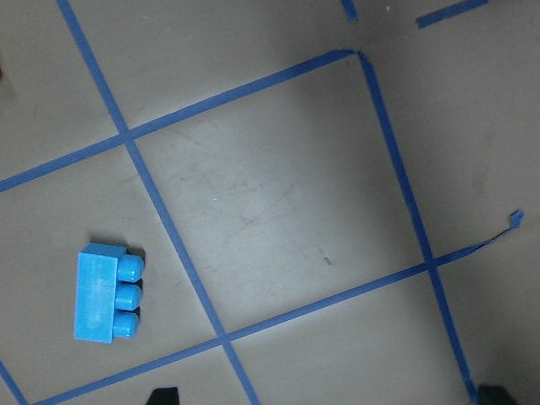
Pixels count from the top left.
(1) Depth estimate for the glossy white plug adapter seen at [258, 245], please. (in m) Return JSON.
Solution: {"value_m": null}
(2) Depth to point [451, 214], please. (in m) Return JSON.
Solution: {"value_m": 0.48}
